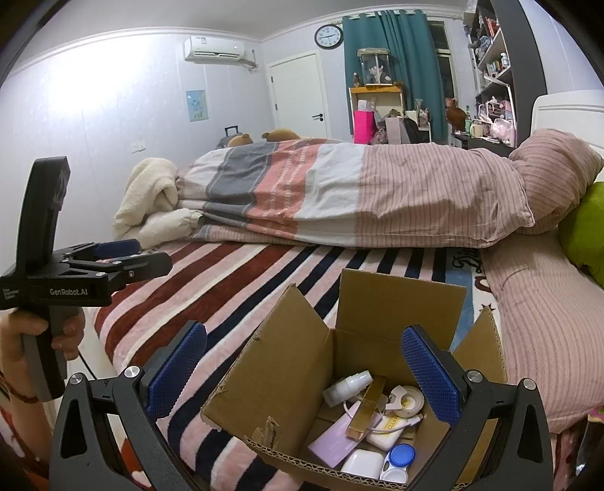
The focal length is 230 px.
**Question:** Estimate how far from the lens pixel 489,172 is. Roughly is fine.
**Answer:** 36 cm

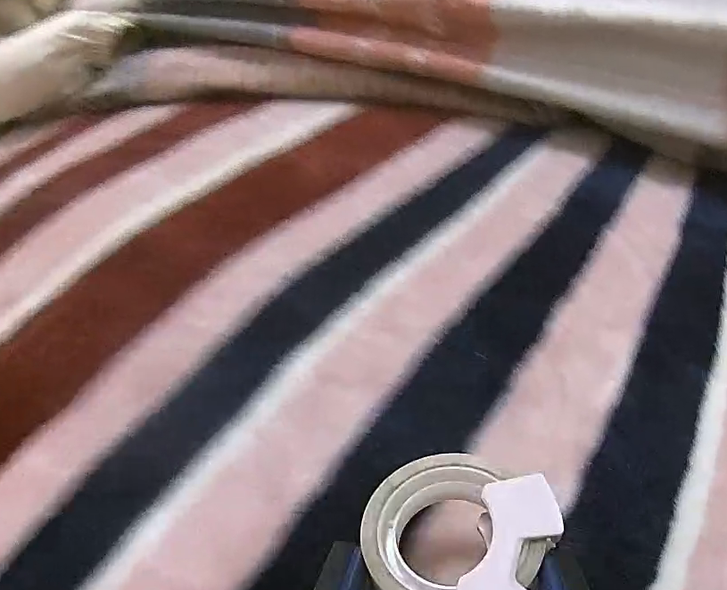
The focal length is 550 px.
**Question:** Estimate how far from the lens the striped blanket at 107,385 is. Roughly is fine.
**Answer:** 19 cm

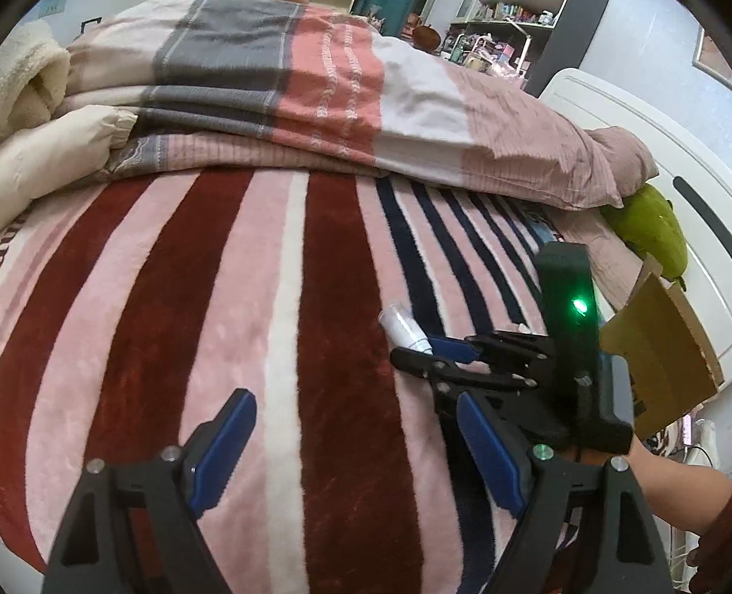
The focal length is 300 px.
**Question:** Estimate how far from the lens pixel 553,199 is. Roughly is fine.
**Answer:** 53 cm

